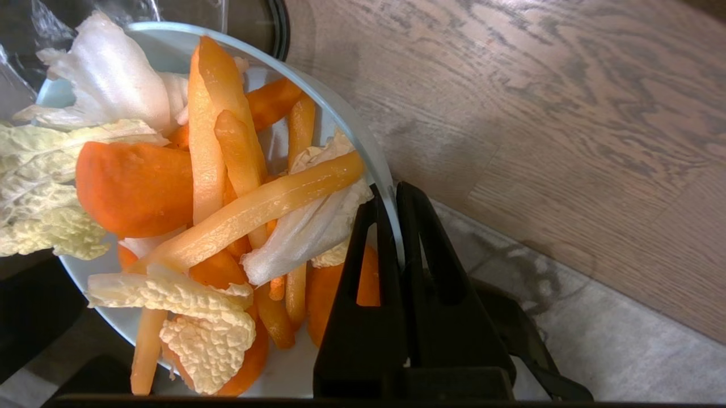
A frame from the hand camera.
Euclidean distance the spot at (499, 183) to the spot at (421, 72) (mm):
239
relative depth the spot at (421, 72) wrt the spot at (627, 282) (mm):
-104
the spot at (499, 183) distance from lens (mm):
651
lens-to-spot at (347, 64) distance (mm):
609
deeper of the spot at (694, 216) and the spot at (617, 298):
spot at (617, 298)
